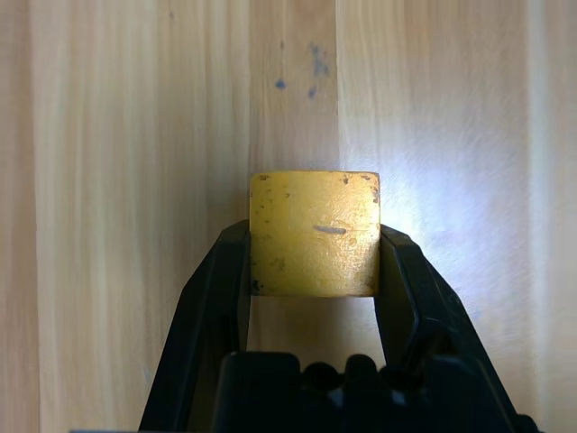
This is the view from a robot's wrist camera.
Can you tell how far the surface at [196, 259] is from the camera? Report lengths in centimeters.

approximately 16.0 cm

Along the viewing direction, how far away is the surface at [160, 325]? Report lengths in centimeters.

approximately 16.0 cm

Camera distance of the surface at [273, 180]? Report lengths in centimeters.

approximately 10.7 cm

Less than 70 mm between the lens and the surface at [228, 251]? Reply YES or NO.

NO

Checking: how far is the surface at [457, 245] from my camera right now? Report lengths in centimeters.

approximately 15.3 cm

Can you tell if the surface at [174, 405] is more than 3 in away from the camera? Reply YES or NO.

NO

